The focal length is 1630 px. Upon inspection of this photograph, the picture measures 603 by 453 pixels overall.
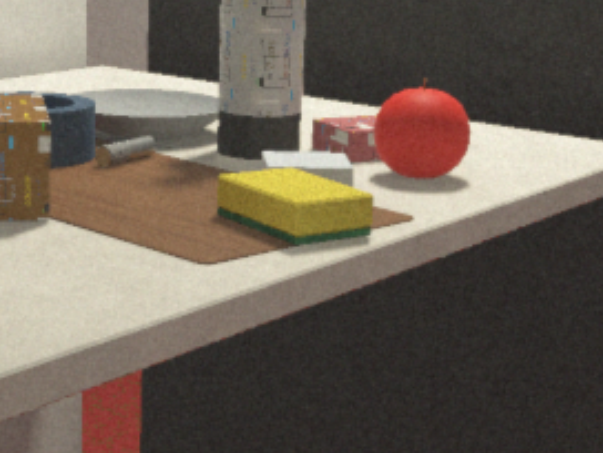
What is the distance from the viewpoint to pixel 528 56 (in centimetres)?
176.5

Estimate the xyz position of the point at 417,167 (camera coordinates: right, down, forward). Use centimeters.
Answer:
(9.9, -5.0, 138.2)

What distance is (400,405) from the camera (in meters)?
1.944

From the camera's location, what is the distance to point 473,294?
1.859 meters

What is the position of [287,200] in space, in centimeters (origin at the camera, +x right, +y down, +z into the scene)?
(-1.0, -1.8, 116.5)

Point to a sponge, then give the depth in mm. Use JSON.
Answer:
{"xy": [295, 205], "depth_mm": 1156}

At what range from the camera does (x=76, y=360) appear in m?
0.927

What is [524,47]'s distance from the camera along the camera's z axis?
1.767 meters

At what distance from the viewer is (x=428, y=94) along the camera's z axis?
1387 millimetres

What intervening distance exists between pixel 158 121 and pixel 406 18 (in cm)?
45.8

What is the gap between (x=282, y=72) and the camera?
145.1cm

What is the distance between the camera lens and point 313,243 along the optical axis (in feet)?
3.840
